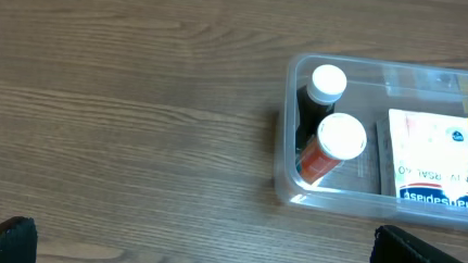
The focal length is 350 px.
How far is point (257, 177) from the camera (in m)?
0.378
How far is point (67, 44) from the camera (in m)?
0.445
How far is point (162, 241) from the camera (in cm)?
34.8
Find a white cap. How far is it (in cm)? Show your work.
Position in the image: (340, 128)
Opposite edges: (317, 136), (366, 136)
Size in the image = 366 − 317 = 49 px
Physical size ≈ 3.4 cm
Distance from the camera = focal length × physical size ÷ size in the image = 350 × 3.4 ÷ 49 = 24.3 cm
